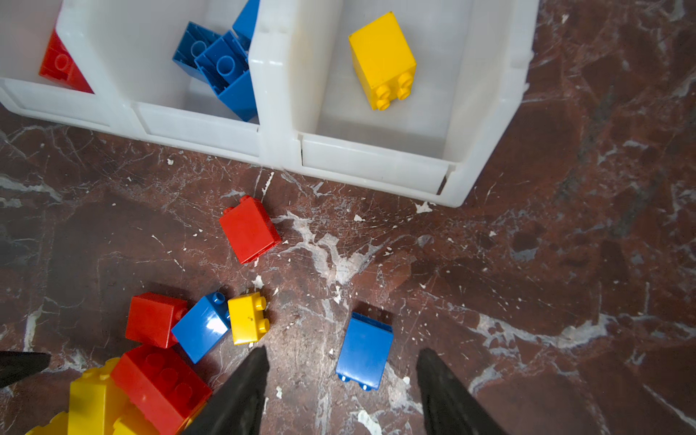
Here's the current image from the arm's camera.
1. Suppose the camera faces due south. Is the yellow lego at <382, 56> on the west or east side of the red lego at <245, 221>?
west
2. If someone named the wrong side of the yellow lego at <382, 56> for the red lego at <245, 221> from the camera's view, which side would a correction say: left or right?
left
3. Sweeping your gaze up the frame from its lower edge, which would you notice first, the red lego at <245, 221> or the blue lego at <368, 339>?
the blue lego
